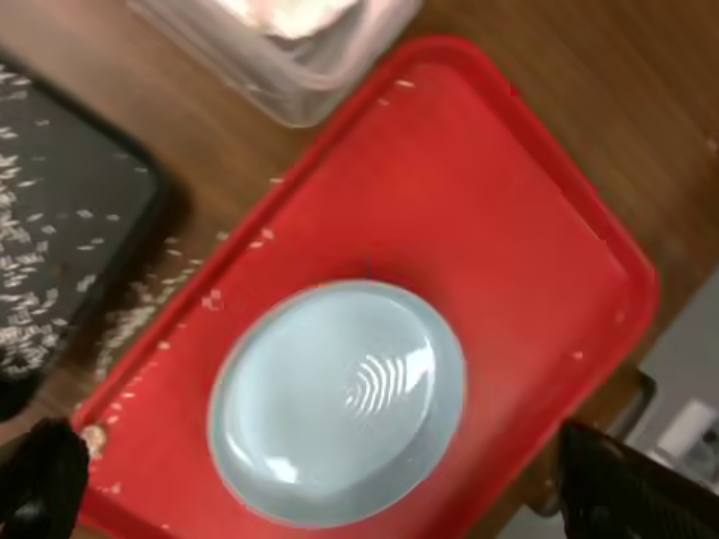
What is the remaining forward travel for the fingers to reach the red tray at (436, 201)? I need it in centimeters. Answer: 26 centimeters.
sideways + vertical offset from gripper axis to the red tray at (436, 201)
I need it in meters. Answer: Right 0.08 meters, down 0.04 meters.
